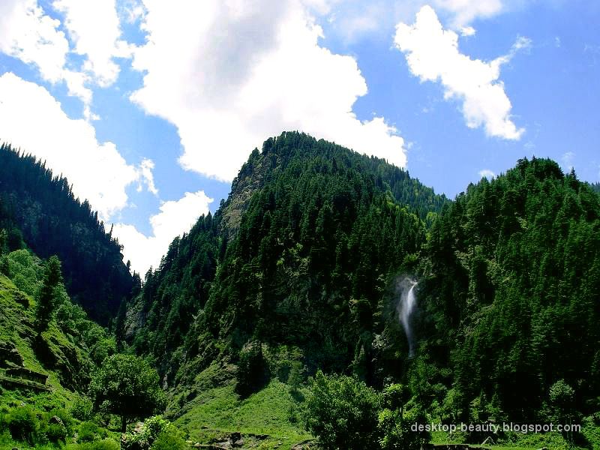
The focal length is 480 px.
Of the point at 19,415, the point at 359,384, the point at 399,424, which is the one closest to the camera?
the point at 19,415

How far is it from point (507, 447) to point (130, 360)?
191 ft

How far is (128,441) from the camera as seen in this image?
43.7 m

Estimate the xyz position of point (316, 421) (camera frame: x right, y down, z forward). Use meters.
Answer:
(2.28, 27.83, 67.19)

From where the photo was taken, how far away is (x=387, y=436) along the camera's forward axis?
57906mm

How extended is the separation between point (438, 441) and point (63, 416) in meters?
57.5

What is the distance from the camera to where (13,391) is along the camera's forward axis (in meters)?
55.9

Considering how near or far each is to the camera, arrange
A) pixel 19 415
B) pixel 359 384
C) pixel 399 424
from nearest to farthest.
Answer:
pixel 19 415 → pixel 399 424 → pixel 359 384

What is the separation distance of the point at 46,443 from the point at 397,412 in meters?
42.8

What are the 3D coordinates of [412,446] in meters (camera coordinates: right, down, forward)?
(13.63, 26.75, 57.38)

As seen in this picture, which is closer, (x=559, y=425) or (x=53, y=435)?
(x=53, y=435)

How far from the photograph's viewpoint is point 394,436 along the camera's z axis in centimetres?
5778

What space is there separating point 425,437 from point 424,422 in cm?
180

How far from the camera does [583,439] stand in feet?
214

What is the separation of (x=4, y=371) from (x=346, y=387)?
4522 centimetres

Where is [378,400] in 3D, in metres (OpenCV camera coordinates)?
(10.88, 24.42, 66.00)

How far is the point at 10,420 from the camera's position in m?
41.4

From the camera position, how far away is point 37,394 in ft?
201

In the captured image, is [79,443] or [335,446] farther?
[335,446]

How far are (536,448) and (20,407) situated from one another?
64626mm

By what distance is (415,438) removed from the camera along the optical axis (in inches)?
2283

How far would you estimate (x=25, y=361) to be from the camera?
7588 cm
